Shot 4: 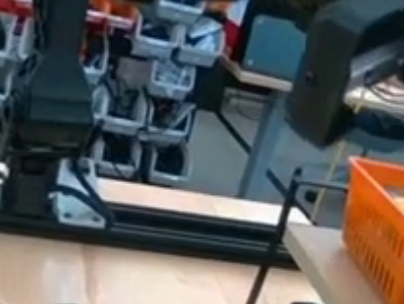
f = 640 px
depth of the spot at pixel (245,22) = 226.9 cm.
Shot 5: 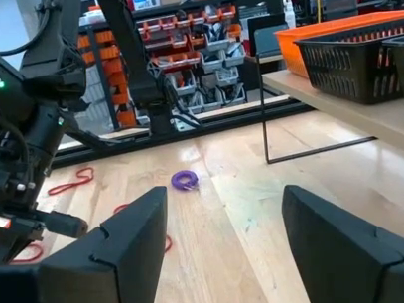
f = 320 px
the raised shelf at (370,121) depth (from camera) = 24.7 cm.
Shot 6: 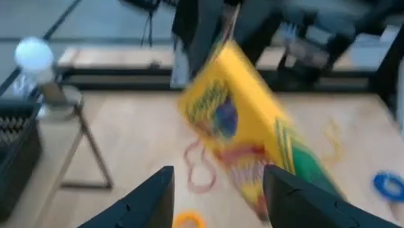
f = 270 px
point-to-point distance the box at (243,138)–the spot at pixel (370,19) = 48.4 cm.
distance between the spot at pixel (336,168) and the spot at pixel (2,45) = 288.8 cm.
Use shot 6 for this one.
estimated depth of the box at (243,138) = 11.8 cm.
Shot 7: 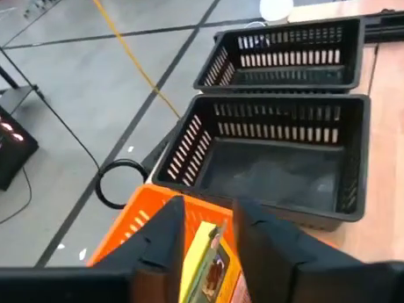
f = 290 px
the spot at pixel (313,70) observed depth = 34.5 cm.
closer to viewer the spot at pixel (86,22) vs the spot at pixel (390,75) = The spot at pixel (390,75).
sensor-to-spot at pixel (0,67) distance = 258.0 cm.
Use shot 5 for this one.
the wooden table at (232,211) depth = 42.7 cm.
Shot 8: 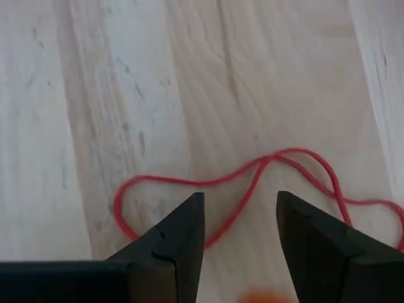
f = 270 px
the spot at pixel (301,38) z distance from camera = 13.4 cm.
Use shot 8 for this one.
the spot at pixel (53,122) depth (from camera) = 11.5 cm.
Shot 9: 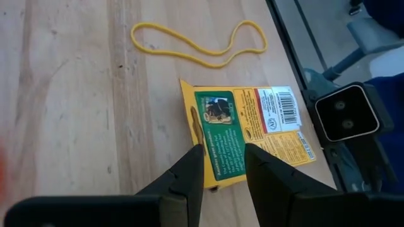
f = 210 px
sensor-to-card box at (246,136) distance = 14.8 cm.
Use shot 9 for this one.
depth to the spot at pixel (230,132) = 14.2 cm.
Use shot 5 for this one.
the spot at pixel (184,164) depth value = 59.6 cm.
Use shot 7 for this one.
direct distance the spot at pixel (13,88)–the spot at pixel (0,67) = 22.7 cm.
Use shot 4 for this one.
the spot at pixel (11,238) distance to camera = 62.3 cm.
